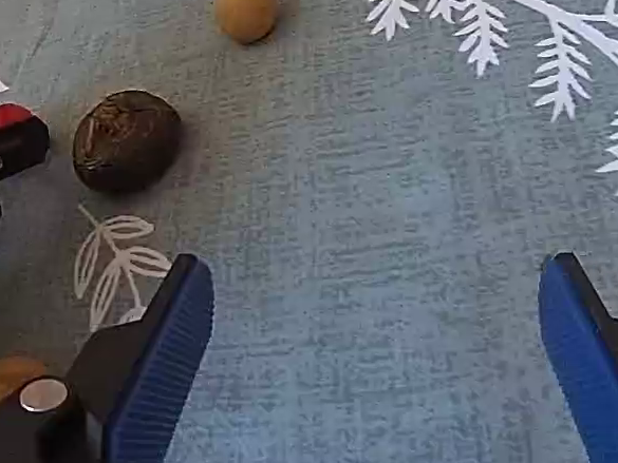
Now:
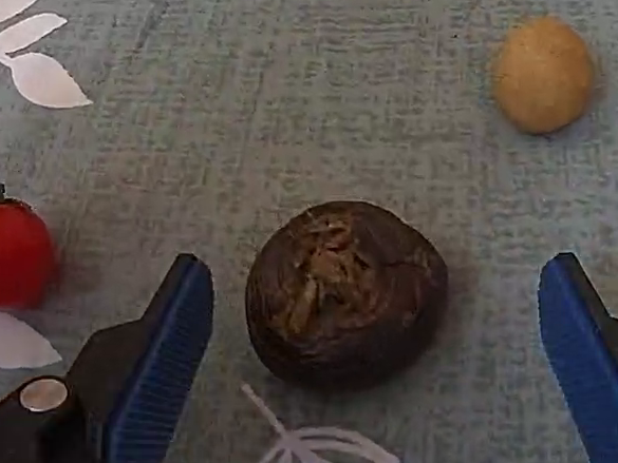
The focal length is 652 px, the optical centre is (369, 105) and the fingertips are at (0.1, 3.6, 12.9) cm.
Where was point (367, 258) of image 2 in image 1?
[124, 108]
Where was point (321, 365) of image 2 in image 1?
[98, 168]
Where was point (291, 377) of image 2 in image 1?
[91, 182]
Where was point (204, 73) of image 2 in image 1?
[70, 56]
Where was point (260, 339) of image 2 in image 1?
[75, 164]
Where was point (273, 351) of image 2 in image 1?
[80, 172]
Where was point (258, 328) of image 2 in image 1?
[73, 158]
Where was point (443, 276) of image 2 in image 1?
[174, 120]
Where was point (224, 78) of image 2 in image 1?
[80, 56]
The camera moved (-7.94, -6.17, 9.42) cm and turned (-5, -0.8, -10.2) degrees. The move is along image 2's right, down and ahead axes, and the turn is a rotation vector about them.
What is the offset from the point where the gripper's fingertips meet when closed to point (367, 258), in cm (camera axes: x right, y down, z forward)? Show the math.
In image 1: (124, 108)
Lens distortion: small
With the camera's turn undone = (124, 108) rotated by (5, 0.8, 10.2) degrees = (141, 9)
Parallax in y = 9 - 258 = -249 px
Pixels from centre = 9 - 105 = -96 px
Depth = (focal length * move down - pixels from centre * move ahead) / parallax = (652 * (-6.17) - (-96) * 9.42) / (-249) = (-4022.84 - (-904.32)) / (-249) = -3118.52 / (-249) = 12.5 cm
Right of the camera = (x - centre x) * depth / focal length = (367 - 369) * 12.5 / 652 = 0.0 cm
Down from the camera = (y - centre y) * depth / focal length = (258 - 105) * 12.5 / 652 = 2.9 cm
Offset = (right, down, depth) - fingertips = (0.0, 2.9, 12.5) - (0.1, 3.6, 12.9) = (-0.1, -0.7, -0.4) cm
Between the fingers? yes
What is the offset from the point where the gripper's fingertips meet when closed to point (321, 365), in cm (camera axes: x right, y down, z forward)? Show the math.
In image 1: (98, 168)
Lens distortion: large, but it mostly cancels out here
With the camera's turn undone = (98, 168) rotated by (5, 0.8, 10.2) degrees = (107, 63)
Parallax in y = 63 - 365 = -302 px
Pixels from centre = 63 - 105 = -42 px
Depth = (focal length * move down - pixels from centre * move ahead) / parallax = (652 * (-6.17) - (-42) * 9.42) / (-302) = (-4022.84 - (-395.64)) / (-302) = -3627.2 / (-302) = 12.0 cm
Right of the camera: about -0.9 cm
Down from the camera: about 5.1 cm
Offset = (right, down, depth) - fingertips = (-0.9, 5.1, 12.0) - (0.1, 3.6, 12.9) = (-1.0, 1.5, -0.9) cm
Between the fingers? maybe
